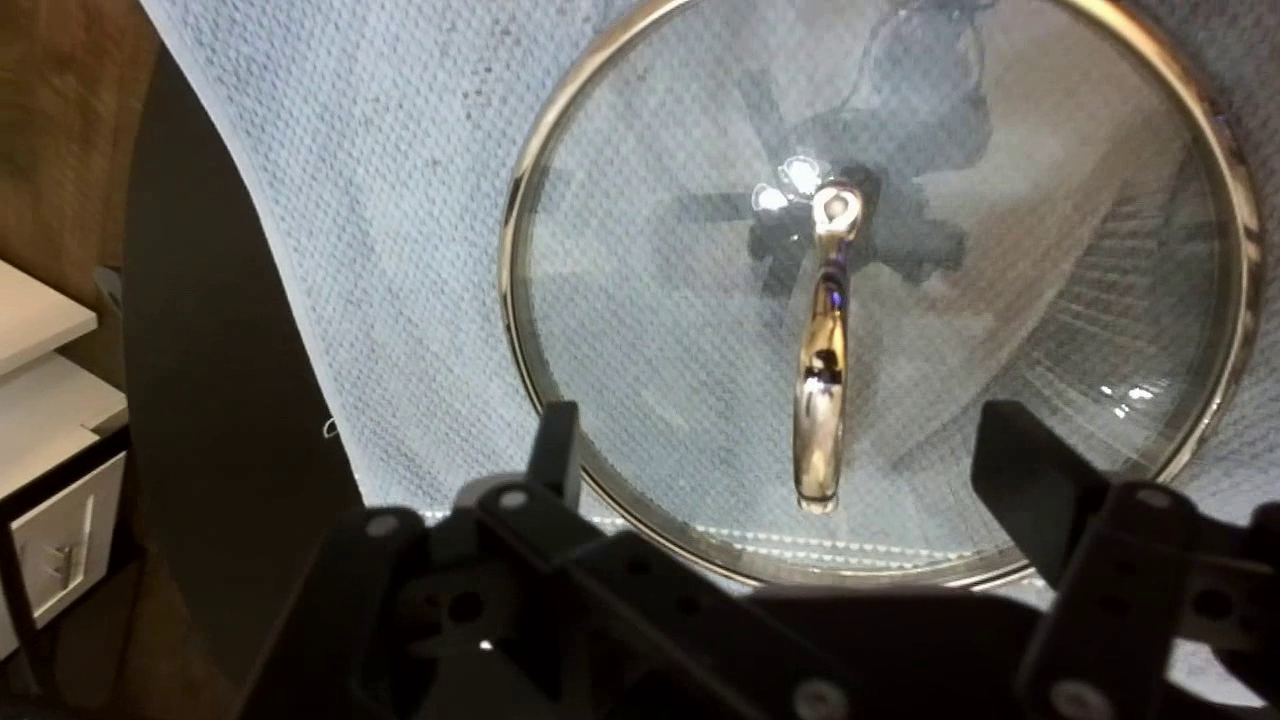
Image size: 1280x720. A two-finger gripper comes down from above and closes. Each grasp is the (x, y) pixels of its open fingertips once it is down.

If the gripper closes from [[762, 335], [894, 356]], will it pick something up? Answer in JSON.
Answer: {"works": true}

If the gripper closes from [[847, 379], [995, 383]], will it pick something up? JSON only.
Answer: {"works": false, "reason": "finger_hits_object"}

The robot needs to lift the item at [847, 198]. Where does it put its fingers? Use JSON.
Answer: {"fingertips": [[768, 342], [886, 351]]}

